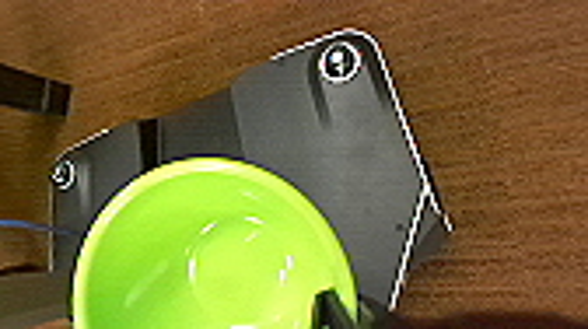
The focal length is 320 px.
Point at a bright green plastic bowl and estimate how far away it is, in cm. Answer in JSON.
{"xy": [211, 253], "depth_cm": 17.1}
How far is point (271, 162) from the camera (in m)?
0.447
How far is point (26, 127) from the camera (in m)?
0.990
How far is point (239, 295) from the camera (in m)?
0.162
